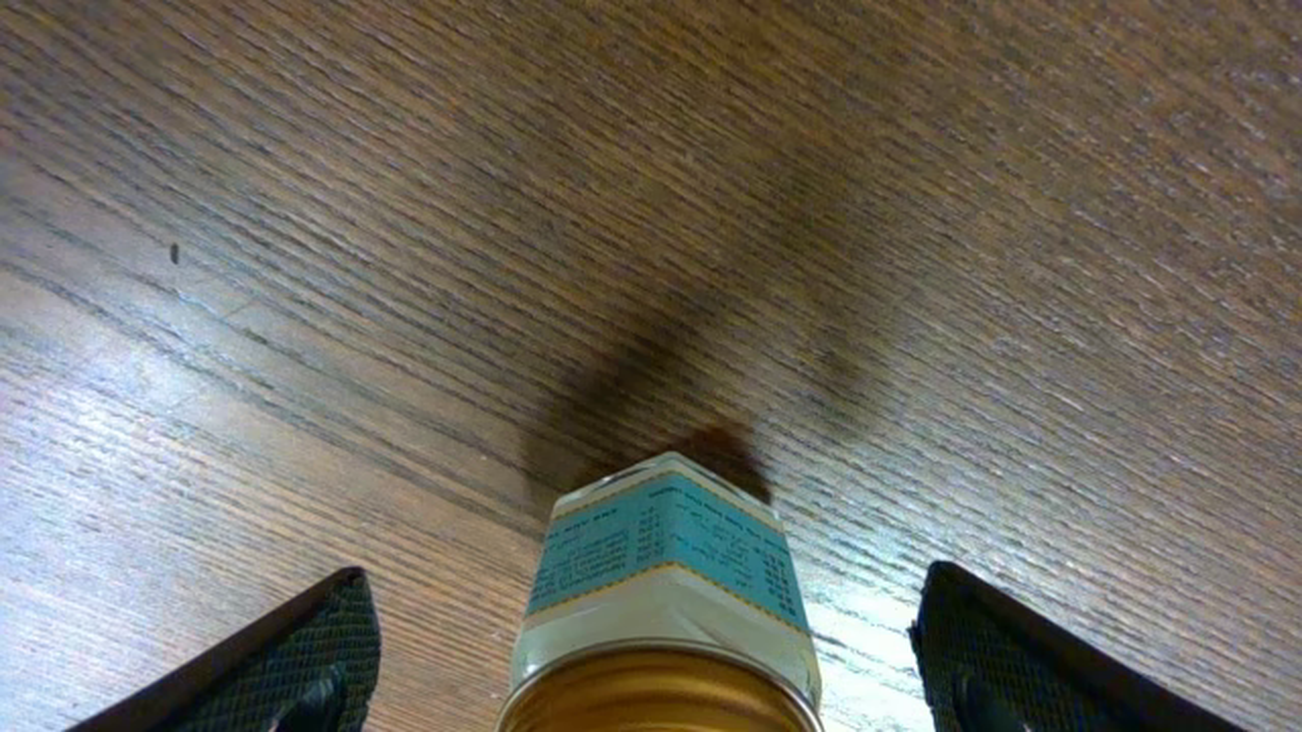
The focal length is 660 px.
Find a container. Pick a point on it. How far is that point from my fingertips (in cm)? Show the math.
Where the fingertips would meet: pixel (645, 601), depth ≈ 9.5 cm
Container: pixel (666, 627), depth ≈ 7.5 cm
Ahead = object depth - fingertip depth = 7.5 - 9.5 = -2.0 cm
Right of the fingertips ≈ 0.3 cm
Down from the fingertips ≈ -0.4 cm
Total distance = √(ahead² + right² + down²) = √((-2.0)² + 0.3² + (-0.4)²) = 2.1 cm
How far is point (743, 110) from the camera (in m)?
0.092
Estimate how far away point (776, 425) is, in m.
0.110
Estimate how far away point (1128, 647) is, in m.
0.126
